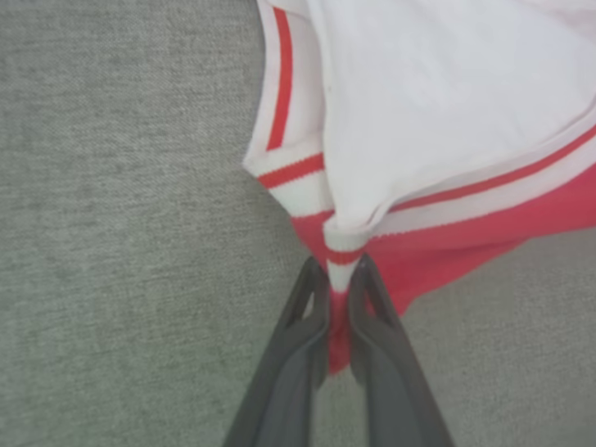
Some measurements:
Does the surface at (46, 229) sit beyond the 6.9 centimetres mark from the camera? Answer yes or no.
Yes

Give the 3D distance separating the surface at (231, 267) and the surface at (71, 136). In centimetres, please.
6.1 centimetres

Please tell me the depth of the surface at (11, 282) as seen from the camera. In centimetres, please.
12.1 centimetres

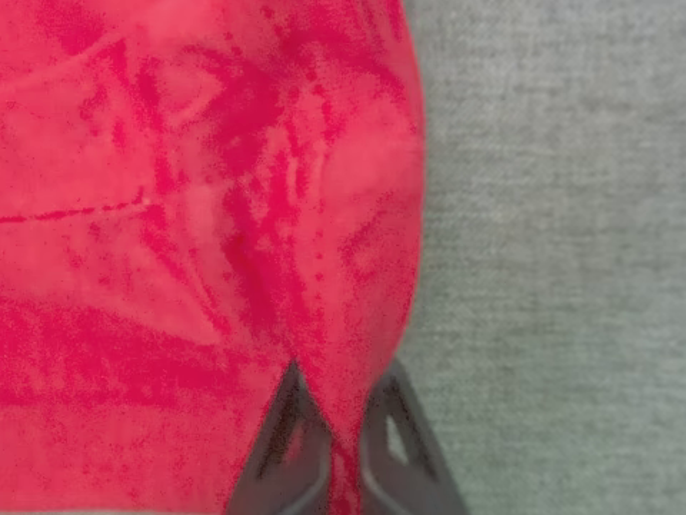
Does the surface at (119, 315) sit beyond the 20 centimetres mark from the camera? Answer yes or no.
No

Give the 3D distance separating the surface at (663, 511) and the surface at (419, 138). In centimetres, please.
7.6 centimetres

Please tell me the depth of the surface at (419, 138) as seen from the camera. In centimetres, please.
11.7 centimetres

